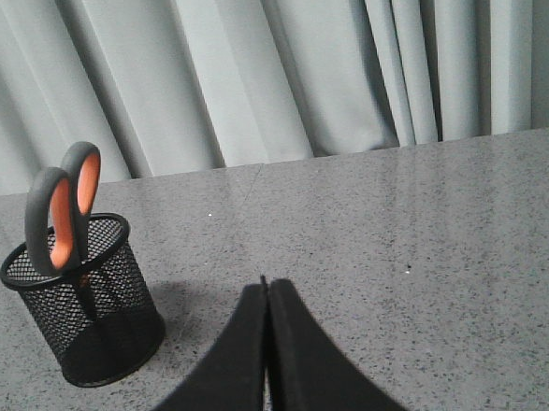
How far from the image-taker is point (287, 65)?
0.60 metres

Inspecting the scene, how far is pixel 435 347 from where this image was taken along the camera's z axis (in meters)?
0.30

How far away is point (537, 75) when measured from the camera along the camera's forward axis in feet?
1.83

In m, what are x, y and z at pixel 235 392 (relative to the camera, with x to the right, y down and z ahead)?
(-0.006, 0.028, 0.069)

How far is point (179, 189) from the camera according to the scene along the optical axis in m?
0.62

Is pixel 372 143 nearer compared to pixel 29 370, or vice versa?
pixel 29 370

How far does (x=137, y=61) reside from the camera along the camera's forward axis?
0.61m

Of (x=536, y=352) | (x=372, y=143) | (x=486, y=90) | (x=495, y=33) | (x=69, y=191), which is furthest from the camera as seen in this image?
(x=372, y=143)

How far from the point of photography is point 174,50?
61.5cm

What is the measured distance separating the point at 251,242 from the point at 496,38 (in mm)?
371

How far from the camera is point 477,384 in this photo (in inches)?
10.73

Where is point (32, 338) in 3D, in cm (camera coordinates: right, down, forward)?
(-20.9, 11.5, 40.0)

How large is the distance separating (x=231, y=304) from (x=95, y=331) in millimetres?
110

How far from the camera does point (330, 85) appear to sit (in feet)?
2.01

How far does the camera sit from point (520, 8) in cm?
50.9

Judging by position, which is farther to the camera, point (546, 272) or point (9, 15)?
point (9, 15)

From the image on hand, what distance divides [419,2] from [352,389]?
562 millimetres

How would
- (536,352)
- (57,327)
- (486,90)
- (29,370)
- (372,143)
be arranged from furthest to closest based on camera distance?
(372,143) > (486,90) > (29,370) > (57,327) > (536,352)

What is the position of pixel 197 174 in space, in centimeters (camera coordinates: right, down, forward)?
(-11.0, -4.5, 65.4)

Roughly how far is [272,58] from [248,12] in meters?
0.06

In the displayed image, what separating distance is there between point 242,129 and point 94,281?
0.37m

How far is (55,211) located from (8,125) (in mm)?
548

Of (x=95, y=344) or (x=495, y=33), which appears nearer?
(x=95, y=344)
